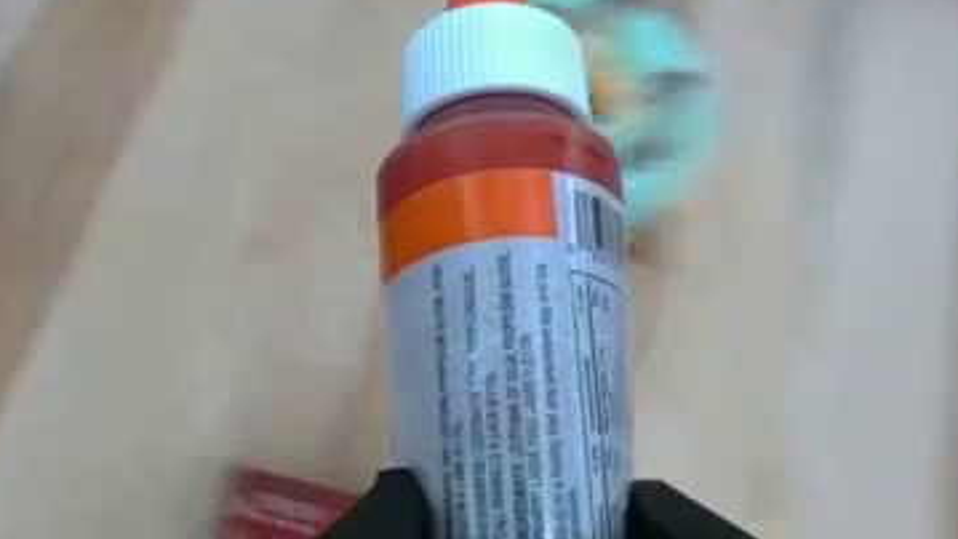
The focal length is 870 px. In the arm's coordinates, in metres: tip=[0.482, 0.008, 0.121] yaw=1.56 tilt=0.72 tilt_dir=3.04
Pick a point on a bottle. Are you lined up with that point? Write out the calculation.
Bottle: at (500, 388)
Where the gripper would land, going straight down: (527, 511)
Offset right in the image ≈ -0.005 m
Offset up in the image ≈ 0.012 m
Image right, in the arm's axes = (cos(yaw), sin(yaw)) = (cos(1.56), sin(1.56)) = (0.011, 1.000)
Image up, in the arm's axes = (-sin(yaw), cos(yaw)) = (-1.000, 0.011)
Move = offset right × image right + offset up × image up = -0.005 × (0.011, 1.000) + 0.012 × (-1.000, 0.011) = (-0.012, -0.005) m
Goal = tip + move = (0.482, 0.008) + (-0.012, -0.005) = (0.470, 0.003) m
Distance to move = √((-0.012)² + (-0.005)²) = 0.013 m
Lined up (within 0.02 m)? 0.013 < 0.02, so yes
